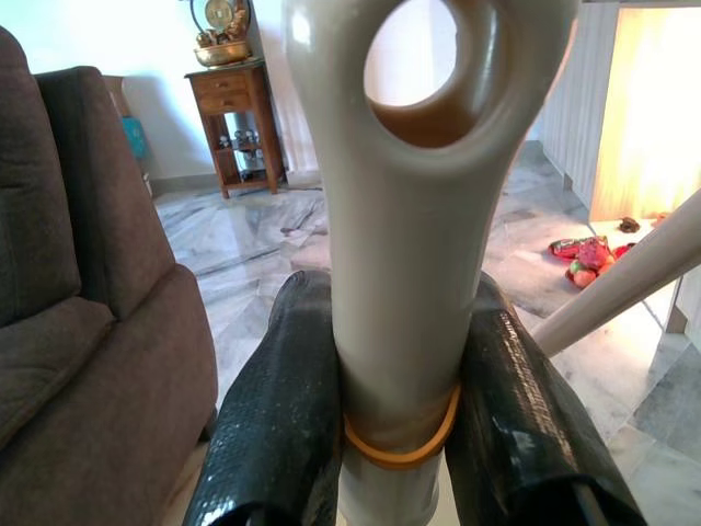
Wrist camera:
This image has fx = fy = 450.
Judging by eye, the spot at (333, 399) is 0.061m from the camera.
The spot at (684, 334) appears at a camera distance of 1.155m.
As the crow flies, the spot at (311, 336) to the spot at (79, 123) is 0.840m.
The camera sees the spot at (311, 336) at a depth of 0.068m.
